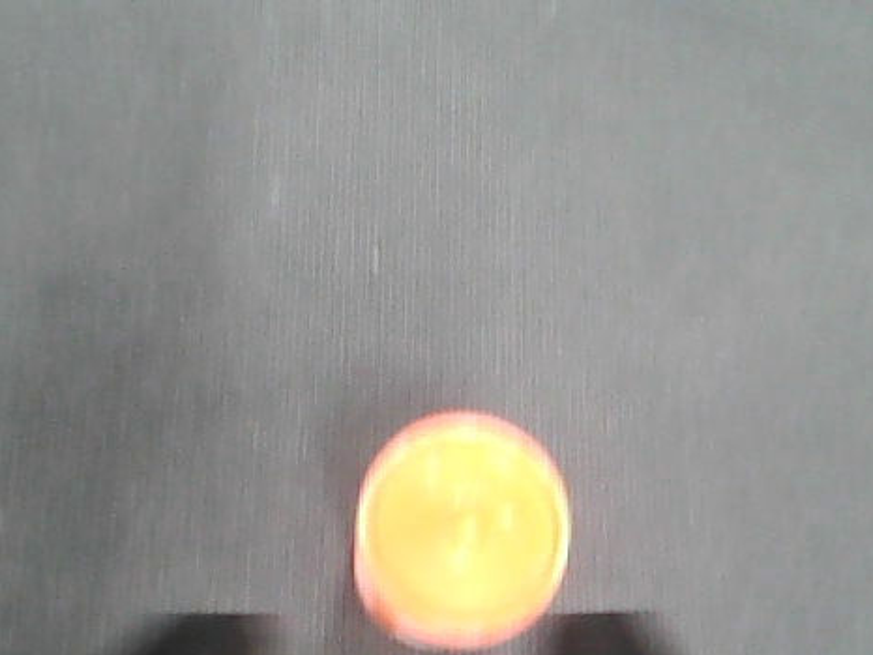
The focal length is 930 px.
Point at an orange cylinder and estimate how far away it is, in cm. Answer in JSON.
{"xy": [465, 528], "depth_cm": 18.9}
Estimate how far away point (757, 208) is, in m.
0.292
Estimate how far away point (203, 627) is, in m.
0.110
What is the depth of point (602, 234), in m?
0.288
